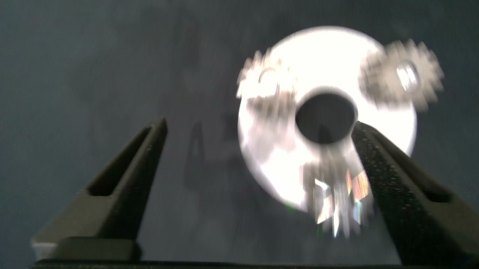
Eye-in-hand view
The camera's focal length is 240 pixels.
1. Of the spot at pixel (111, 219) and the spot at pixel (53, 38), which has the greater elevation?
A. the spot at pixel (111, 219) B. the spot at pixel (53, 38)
A. the spot at pixel (111, 219)
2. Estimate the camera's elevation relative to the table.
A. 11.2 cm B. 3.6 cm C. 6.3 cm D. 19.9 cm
D. 19.9 cm
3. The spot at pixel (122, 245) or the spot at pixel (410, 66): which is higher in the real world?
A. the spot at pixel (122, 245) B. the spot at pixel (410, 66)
A. the spot at pixel (122, 245)
